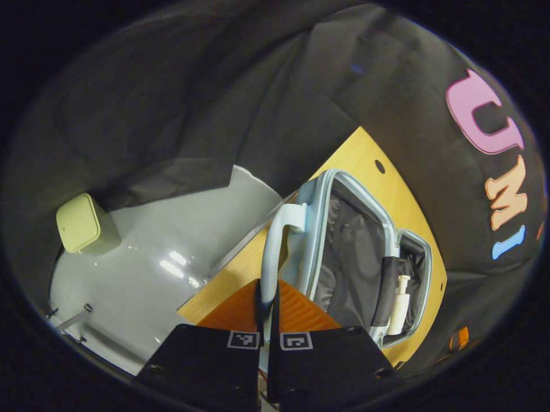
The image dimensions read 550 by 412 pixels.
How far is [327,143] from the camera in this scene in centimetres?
72.7

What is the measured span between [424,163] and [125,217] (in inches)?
53.52

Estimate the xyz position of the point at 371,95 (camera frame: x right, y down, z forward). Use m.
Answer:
(0.343, -0.447, 0.469)

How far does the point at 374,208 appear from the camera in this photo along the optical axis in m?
0.29

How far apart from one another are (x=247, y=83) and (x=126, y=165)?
1.759 feet

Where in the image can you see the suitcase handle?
(272, 257)

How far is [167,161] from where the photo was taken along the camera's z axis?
628 mm

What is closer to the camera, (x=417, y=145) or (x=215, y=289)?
(x=215, y=289)

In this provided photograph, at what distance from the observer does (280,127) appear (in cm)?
75.9

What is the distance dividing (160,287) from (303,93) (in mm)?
1133

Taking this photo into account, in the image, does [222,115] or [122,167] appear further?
[222,115]

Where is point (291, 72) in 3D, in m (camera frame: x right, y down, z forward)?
(0.064, -0.552, 0.496)

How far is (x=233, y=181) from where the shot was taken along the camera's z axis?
3.490 feet

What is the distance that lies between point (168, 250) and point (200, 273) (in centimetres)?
20.0

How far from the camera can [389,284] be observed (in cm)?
23.7

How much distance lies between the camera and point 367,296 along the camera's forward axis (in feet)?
0.77

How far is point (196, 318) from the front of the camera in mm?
153

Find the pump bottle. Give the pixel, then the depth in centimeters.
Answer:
[398, 306], 28.8 centimeters

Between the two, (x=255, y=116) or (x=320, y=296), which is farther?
(x=255, y=116)
